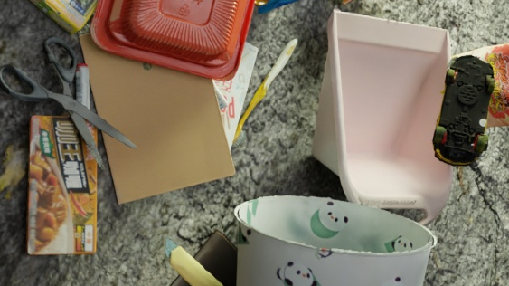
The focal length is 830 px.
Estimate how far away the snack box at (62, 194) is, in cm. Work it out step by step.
Opposite edges: (62, 115), (62, 255)
True size across the line of sight: about 15.6 cm
Size in pixels = 255 - 115 = 140 px
Distance = focal length * true size / size in pixels = 830 * 15.6 / 140 = 92.5 cm
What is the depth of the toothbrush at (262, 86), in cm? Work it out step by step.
Opposite edges: (297, 39), (231, 143)
True size across the line of sight: about 16.5 cm
Size in pixels = sqrt((297 - 231)^2 + (143 - 39)^2) = 123 px
Distance = focal length * true size / size in pixels = 830 * 16.5 / 123 = 111.3 cm
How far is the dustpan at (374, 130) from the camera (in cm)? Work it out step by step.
Opposite edges: (382, 19), (382, 208)
True size across the line of sight: about 25.6 cm
Size in pixels = 208 - 19 = 189 px
Distance = focal length * true size / size in pixels = 830 * 25.6 / 189 = 112.4 cm
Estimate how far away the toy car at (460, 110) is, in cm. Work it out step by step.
Opposite edges: (477, 56), (454, 166)
True size across the line of sight: about 15.3 cm
Size in pixels = sqrt((477 - 454)^2 + (166 - 56)^2) = 112 px
Distance = focal length * true size / size in pixels = 830 * 15.3 / 112 = 113.4 cm
